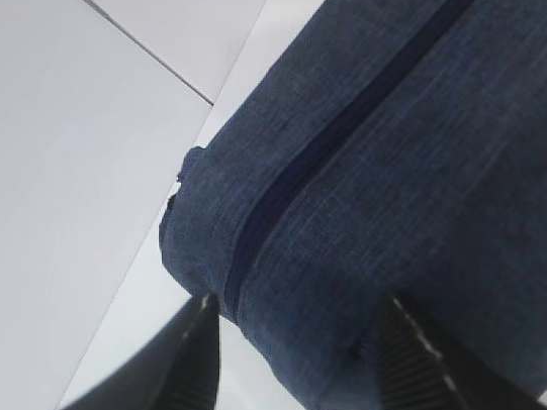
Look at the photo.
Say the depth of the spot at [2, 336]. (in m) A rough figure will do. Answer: 0.48 m
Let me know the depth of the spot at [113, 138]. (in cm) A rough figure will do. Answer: 49 cm
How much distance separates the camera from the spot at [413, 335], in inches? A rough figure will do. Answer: 4 in
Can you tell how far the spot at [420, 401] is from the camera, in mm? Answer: 86 mm
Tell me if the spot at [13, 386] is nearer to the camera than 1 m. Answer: yep
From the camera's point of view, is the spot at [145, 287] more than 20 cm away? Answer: yep
